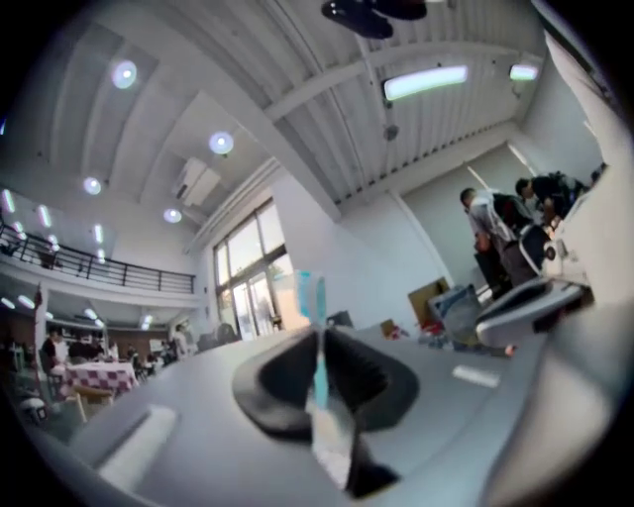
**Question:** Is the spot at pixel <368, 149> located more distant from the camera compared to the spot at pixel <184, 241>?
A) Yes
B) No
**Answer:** B)

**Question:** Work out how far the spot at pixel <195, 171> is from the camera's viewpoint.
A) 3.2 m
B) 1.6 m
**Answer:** A)

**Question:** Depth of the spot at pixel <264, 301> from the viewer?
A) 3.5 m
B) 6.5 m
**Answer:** A)

